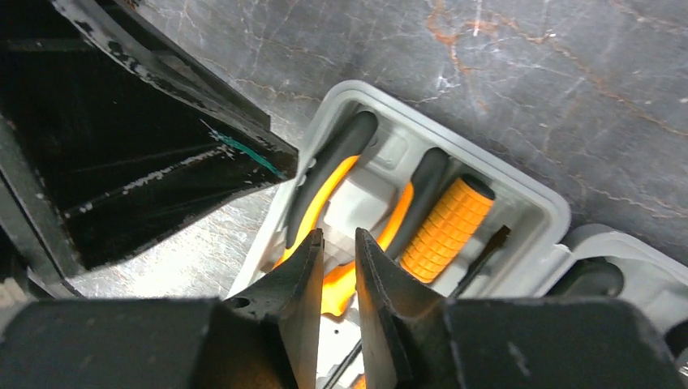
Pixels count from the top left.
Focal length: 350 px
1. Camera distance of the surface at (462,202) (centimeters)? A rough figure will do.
16
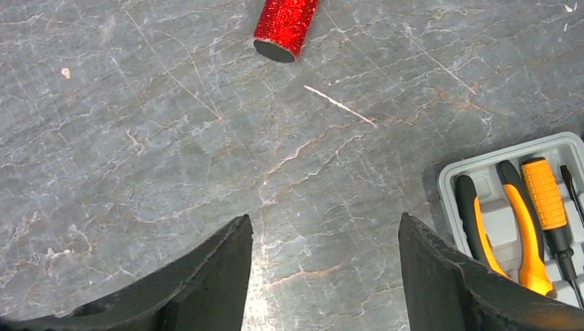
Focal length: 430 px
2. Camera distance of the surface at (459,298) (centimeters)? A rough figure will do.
8
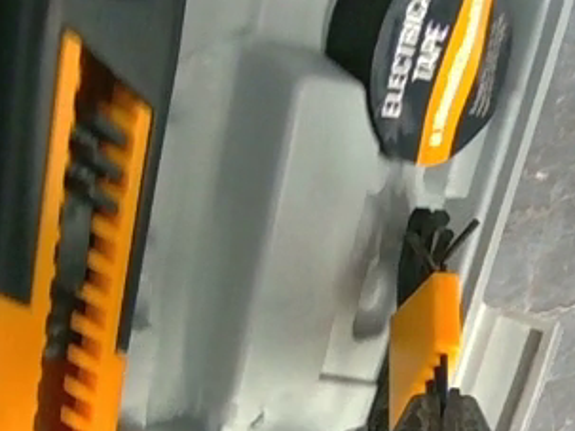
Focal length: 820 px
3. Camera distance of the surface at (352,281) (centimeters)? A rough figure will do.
17
